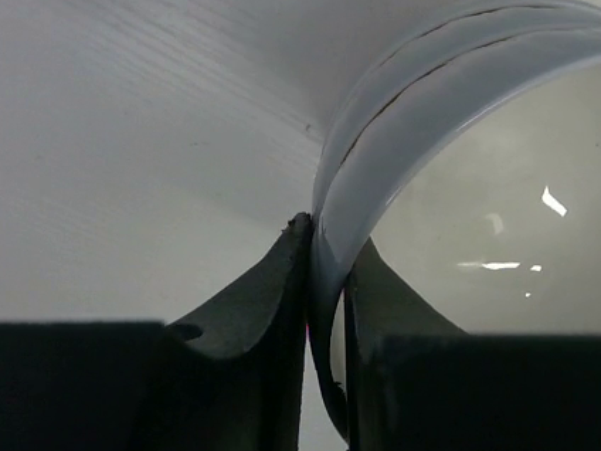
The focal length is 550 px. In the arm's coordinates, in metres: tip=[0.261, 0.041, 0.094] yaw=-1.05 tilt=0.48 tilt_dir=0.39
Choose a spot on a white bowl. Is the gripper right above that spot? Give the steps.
White bowl: at (577, 172)
Where the gripper would land: (324, 250)
Gap right in the image ≈ 0.074 m
Gap up in the image ≈ 0.015 m
Image right, in the arm's axes = (cos(yaw), sin(yaw)) = (cos(-1.05), sin(-1.05)) = (0.498, -0.867)
Image up, in the arm's axes = (-sin(yaw), cos(yaw)) = (0.867, 0.498)
Move = gap right × image right + gap up × image up = 0.074 × (0.498, -0.867) + 0.015 × (0.867, 0.498) = (0.050, -0.057) m
New position = tip + move = (0.261, 0.041) + (0.050, -0.057) = (0.311, -0.016) m
Distance to move = √(0.050² + (-0.057)²) = 0.076 m
Lined up (within 0.02 m)? 0.076 ≥ 0.02, so no
